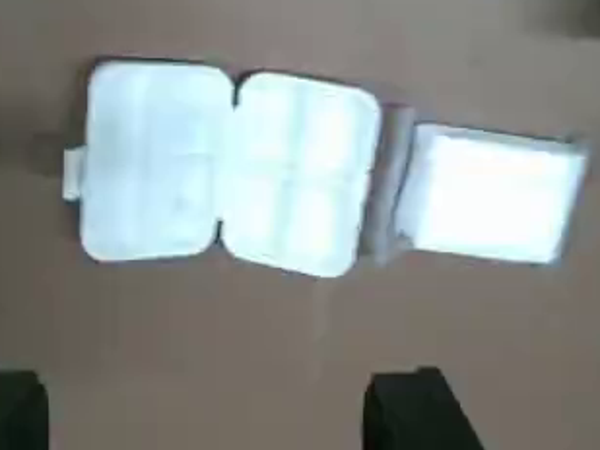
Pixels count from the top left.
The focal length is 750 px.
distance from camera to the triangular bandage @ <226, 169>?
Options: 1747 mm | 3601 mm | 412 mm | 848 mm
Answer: 412 mm
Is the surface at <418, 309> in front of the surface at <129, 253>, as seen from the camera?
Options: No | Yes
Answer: No
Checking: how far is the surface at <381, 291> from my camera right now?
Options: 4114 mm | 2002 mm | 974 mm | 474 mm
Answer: 474 mm
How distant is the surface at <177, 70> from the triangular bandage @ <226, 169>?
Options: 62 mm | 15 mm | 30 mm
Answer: 62 mm
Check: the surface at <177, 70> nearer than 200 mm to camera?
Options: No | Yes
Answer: No
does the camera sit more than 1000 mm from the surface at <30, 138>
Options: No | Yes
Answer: No
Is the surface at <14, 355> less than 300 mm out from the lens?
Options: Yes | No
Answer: No
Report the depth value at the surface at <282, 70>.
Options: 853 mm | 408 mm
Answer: 408 mm
